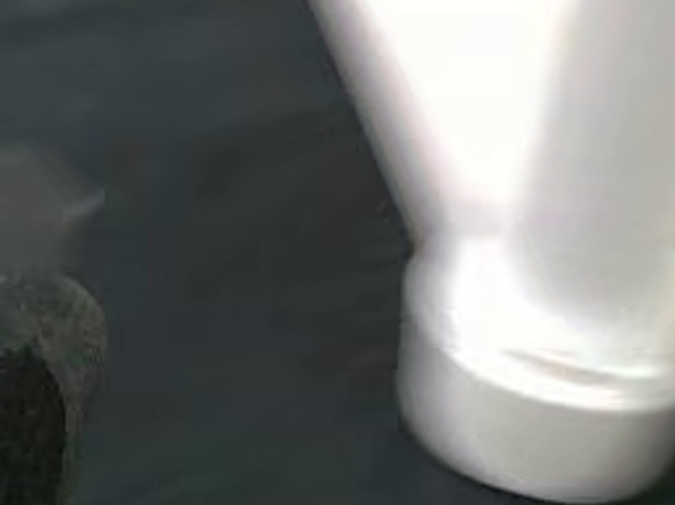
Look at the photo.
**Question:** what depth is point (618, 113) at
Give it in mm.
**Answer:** 186 mm

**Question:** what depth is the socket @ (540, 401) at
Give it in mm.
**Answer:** 220 mm

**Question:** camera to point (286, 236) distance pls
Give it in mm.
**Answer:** 296 mm

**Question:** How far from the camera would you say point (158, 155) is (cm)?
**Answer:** 31.6 cm

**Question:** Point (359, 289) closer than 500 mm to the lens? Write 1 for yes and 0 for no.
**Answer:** 1

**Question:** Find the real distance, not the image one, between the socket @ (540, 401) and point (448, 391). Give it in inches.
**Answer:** 0.9 in

